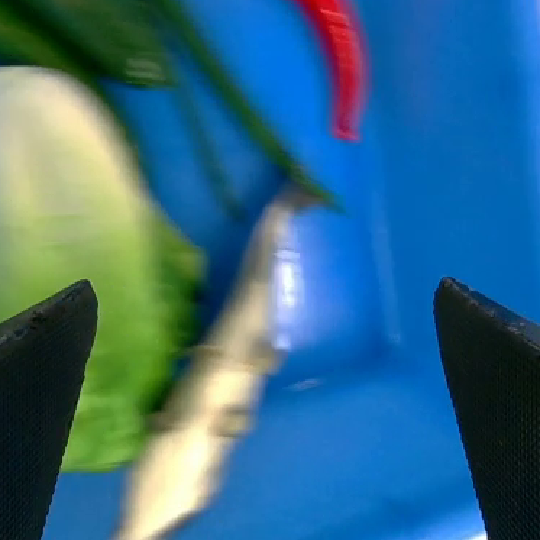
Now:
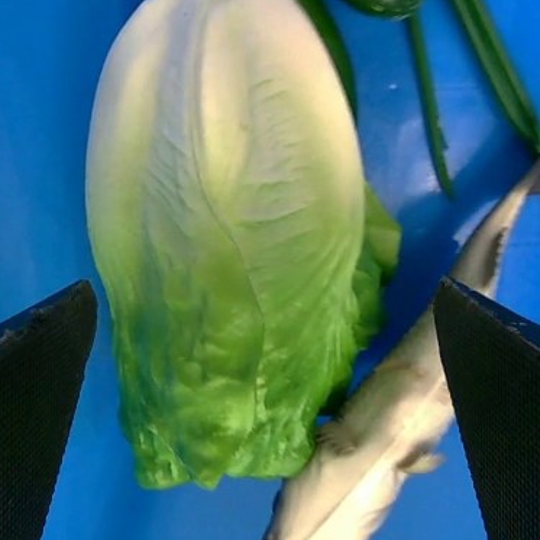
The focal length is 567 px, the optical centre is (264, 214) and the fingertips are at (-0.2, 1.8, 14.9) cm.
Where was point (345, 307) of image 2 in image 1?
[157, 314]
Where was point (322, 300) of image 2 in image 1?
[132, 307]
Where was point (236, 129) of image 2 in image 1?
[32, 184]
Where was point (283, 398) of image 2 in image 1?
[112, 388]
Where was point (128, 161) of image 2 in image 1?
out of view
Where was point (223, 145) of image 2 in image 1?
[22, 196]
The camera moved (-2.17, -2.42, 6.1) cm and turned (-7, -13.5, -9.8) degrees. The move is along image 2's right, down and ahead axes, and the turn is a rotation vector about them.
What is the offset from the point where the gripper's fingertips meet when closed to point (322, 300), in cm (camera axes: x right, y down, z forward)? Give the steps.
Same point in image 1: (132, 307)
Lens distortion: small
Corrected for the turn = (132, 307) rotated by (7, 13.5, 9.8) degrees = (261, 224)
Parallax in y = 224 - 300 = -76 px
Pixels from centre = 224 - 214 = 10 px
Depth = (focal length * move down - pixels from centre * move ahead) / parallax = (567 * (-2.42) - 10 * 6.1) / (-76) = (-1372.14 - 61) / (-76) = -1433.14 / (-76) = 18.9 cm
Right of the camera = (x - centre x) * depth / focal length = (322 - 264) * 18.9 / 567 = 1.9 cm
Down from the camera = (y - centre y) * depth / focal length = (300 - 214) * 18.9 / 567 = 2.9 cm
From the fingertips = (right, down, depth) - fingertips = (1.9, 2.9, 18.9) - (-0.2, 1.8, 14.9) = (2.1, 1.1, 4.0) cm
Would the fingertips close on that exact spot? no
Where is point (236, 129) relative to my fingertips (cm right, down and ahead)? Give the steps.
Same point in image 1: (32, 184)
Lens distortion: small
Corrected for the turn = (32, 184) rotated by (7, 13.5, 9.8) degrees = (187, 91)
Parallax in x = 187 - 236 = -49 px
Pixels from centre = 187 - 264 = -77 px
Depth = (focal length * move right - pixels from centre * move ahead) / parallax = (567 * (-2.17) - (-77) * 6.1) / (-49) = (-1230.39 - (-469.7)) / (-49) = -760.69 / (-49) = 15.5 cm
Right of the camera = (x - centre x) * depth / focal length = (236 - 264) * 15.5 / 567 = -0.8 cm
Down from the camera = (y - centre y) * depth / focal length = (129 - 214) * 15.5 / 567 = -2.3 cm
From the fingertips = (right, down, depth) - fingertips = (-0.8, -2.3, 15.5) - (-0.2, 1.8, 14.9) = (-0.6, -4.1, 0.6) cm
Would the fingertips close on that exact spot? no
